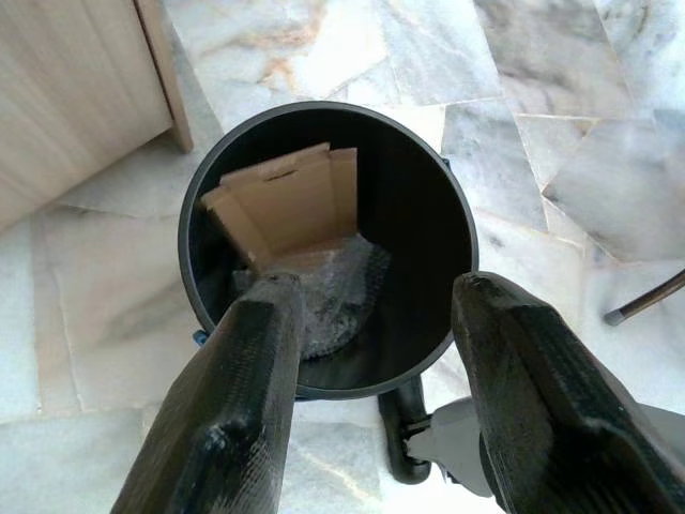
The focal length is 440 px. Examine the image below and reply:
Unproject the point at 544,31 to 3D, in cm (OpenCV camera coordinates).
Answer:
(40.9, -47.0, 89.1)

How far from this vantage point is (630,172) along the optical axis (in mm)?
852

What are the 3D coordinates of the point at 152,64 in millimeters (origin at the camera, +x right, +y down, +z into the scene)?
(-205, -204, 454)

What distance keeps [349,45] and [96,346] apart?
643 millimetres

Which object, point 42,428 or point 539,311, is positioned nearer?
point 539,311

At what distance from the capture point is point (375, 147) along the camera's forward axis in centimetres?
46.9

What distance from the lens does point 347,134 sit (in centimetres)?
46.1

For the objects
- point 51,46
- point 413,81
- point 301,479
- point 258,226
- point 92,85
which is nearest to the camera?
point 51,46

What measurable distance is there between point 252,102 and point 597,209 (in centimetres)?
65.7

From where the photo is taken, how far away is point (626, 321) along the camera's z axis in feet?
2.491

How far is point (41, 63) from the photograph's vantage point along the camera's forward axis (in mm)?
360

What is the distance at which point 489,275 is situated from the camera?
94 millimetres

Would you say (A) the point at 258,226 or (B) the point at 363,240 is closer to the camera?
(A) the point at 258,226

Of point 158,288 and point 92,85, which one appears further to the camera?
point 158,288

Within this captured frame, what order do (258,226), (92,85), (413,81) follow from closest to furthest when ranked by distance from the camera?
(92,85) < (258,226) < (413,81)

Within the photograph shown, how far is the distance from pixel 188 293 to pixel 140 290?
310mm

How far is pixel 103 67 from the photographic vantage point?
0.411 m

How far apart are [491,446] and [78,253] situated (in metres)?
0.671

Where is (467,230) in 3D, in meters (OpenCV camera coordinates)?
(0.119, -0.027, 0.428)

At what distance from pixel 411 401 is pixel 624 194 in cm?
59.8

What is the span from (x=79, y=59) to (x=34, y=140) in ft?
0.333

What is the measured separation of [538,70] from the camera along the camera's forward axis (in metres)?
0.861

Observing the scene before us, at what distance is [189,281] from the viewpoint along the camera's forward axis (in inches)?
14.07
